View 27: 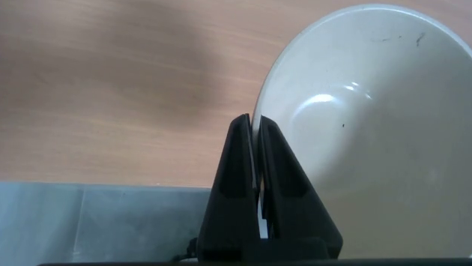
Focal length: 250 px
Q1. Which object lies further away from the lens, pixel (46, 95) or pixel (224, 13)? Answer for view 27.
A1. pixel (224, 13)

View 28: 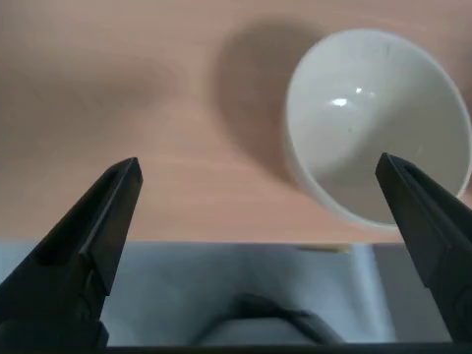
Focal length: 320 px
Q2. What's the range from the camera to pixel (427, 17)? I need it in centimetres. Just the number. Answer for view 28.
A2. 28.3

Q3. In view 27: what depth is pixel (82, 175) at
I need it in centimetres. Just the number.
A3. 21.4

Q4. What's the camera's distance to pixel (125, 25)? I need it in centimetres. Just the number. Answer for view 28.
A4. 22.1

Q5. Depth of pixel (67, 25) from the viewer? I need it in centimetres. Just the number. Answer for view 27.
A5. 23.1

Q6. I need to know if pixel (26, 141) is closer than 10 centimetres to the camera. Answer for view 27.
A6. no

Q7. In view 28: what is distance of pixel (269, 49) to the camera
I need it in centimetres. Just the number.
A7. 24.2

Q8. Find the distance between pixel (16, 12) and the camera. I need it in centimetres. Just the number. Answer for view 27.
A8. 21.8

